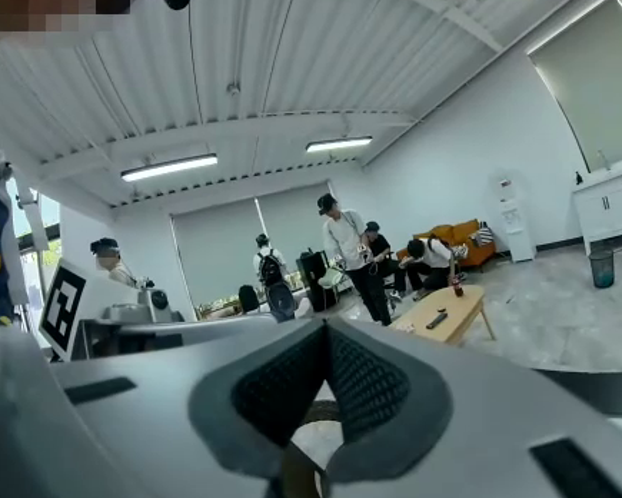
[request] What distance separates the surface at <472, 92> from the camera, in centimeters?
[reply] 218.1 cm
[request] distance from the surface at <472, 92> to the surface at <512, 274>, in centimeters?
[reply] 271.4 cm
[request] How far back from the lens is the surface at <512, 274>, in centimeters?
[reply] 211.0 cm
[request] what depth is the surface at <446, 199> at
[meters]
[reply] 3.339 m
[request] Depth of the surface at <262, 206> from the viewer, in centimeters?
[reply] 446.4 cm
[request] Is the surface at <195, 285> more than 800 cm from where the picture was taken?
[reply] no
